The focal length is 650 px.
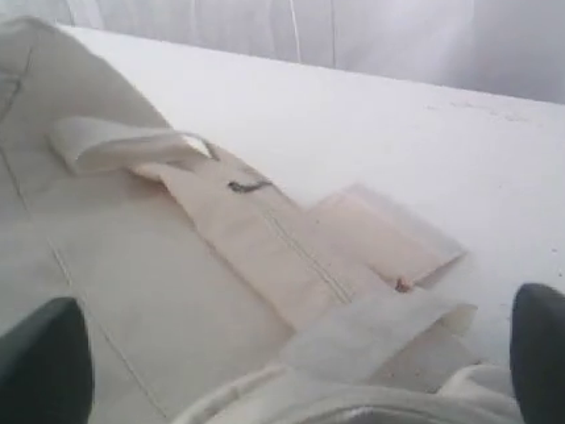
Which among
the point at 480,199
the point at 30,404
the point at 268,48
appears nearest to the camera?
the point at 30,404

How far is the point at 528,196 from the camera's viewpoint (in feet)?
1.718

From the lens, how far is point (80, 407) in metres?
0.118

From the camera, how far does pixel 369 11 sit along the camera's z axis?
0.696 meters

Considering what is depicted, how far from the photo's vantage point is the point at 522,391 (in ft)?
0.382

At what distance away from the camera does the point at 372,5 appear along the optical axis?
691 mm

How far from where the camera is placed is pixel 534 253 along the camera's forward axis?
476 mm

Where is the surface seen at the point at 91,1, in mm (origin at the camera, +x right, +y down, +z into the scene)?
(-266, -293, 895)

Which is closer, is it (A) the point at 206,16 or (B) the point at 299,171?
(B) the point at 299,171

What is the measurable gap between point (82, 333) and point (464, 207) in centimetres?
44.1

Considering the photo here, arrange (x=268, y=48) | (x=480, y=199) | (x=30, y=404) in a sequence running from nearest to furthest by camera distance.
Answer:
(x=30, y=404) < (x=480, y=199) < (x=268, y=48)

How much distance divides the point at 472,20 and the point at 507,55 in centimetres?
5.1

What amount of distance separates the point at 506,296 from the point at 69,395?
384 mm

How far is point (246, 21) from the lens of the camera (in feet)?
2.581

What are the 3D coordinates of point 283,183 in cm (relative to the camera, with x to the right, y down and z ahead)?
(0.1, -2.5, 56.5)

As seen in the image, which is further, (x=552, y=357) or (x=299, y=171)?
(x=299, y=171)

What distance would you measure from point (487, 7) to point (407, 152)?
0.582ft

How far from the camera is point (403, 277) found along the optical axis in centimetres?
46.4

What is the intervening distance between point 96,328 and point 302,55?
516 millimetres

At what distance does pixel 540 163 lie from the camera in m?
0.556

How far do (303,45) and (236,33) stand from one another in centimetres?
9.5

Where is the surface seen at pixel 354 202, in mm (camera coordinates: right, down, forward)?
(60, -8, 537)

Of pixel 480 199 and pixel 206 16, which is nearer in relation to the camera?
pixel 480 199
